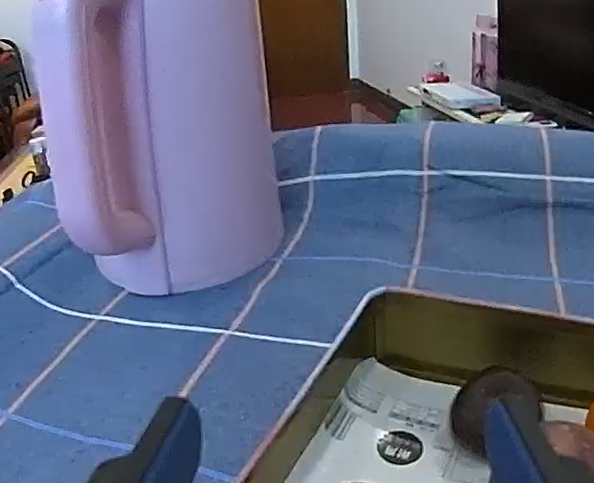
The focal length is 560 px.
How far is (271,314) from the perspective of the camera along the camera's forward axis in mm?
309

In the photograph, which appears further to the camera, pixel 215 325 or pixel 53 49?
pixel 215 325

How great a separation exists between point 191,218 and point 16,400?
14.7 cm

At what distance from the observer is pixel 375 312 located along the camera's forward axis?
241 millimetres

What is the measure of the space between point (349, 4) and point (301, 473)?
4426 mm

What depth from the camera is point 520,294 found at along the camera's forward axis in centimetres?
30.7

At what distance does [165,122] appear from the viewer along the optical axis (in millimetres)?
299

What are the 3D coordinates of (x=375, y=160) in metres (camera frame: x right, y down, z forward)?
(0.059, -0.061, 0.413)

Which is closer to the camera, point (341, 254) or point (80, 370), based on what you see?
point (80, 370)

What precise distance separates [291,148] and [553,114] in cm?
159.2

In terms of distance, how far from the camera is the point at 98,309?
32.8cm

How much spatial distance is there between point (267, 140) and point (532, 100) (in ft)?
5.783

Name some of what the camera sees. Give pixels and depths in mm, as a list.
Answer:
- tabletop (538, 226): 353 mm
- open tin (538, 322): 213 mm
- lilac kettle (167, 118): 299 mm

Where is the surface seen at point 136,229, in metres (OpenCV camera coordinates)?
(-0.090, -0.007, 0.302)

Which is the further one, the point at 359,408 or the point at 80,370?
the point at 80,370

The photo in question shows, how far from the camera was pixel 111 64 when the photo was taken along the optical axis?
0.276 metres

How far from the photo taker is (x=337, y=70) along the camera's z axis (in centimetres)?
434.2

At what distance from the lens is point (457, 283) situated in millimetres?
324
